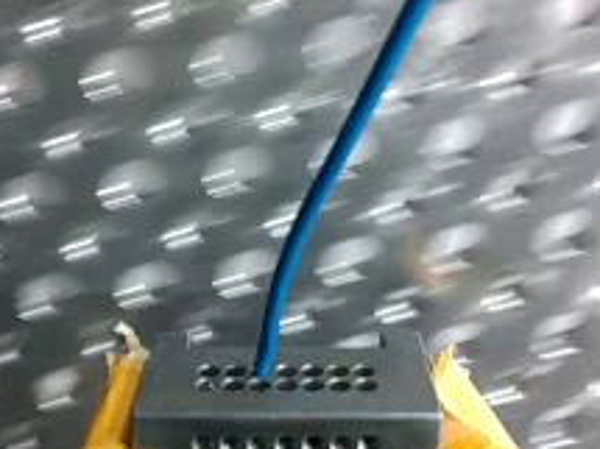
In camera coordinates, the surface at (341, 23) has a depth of 5.9 in.
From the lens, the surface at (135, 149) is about 6.1 in away.
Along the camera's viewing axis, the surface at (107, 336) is 6.6 in out.
